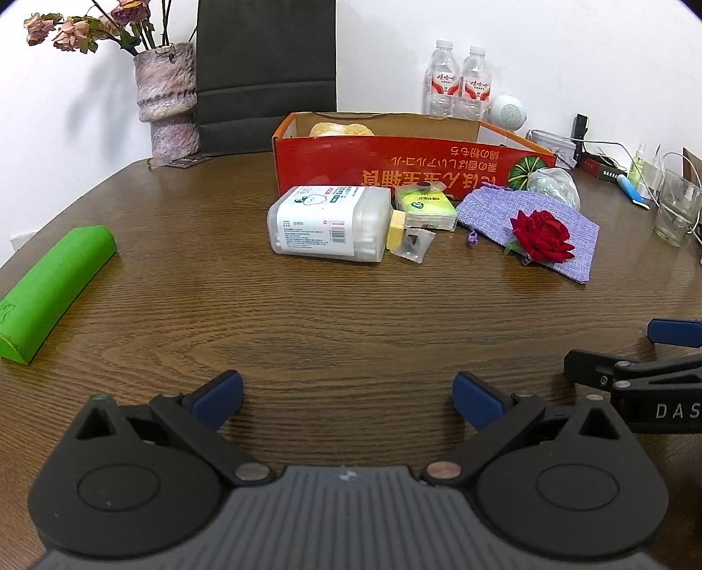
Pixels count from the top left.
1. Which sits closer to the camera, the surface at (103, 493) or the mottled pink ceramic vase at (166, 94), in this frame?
the surface at (103, 493)
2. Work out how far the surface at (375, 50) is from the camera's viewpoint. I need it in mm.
513 mm
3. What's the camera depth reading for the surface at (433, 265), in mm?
244 mm
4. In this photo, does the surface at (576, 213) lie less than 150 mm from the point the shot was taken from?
no
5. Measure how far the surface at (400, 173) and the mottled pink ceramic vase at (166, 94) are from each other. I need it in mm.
469 mm
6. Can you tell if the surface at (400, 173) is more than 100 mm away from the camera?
yes
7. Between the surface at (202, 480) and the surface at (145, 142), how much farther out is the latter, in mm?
545 mm
